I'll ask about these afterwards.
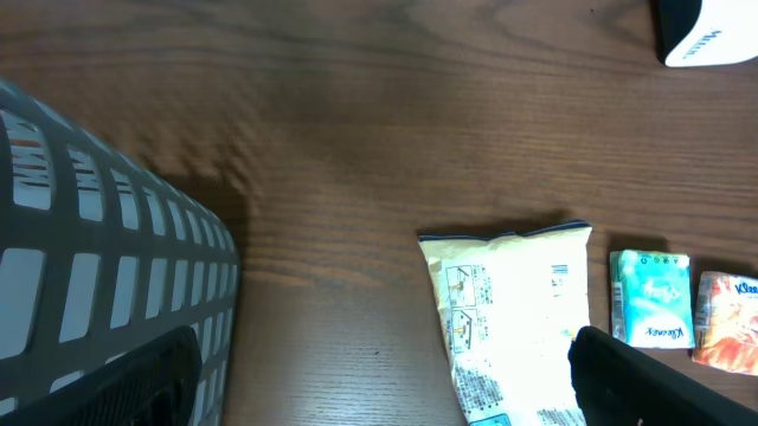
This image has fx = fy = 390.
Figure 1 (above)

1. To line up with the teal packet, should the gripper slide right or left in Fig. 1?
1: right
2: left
1
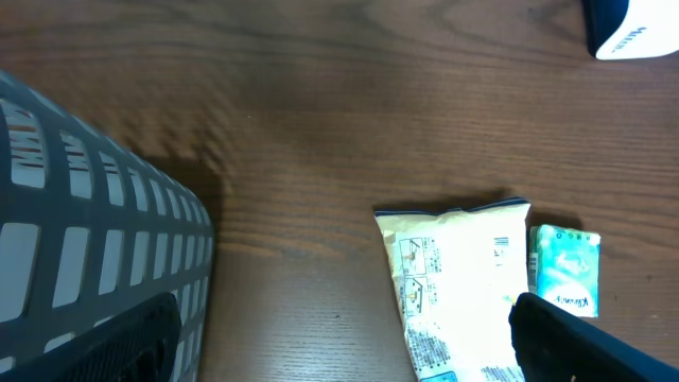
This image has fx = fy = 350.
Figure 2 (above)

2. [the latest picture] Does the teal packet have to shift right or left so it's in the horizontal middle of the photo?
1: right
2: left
2
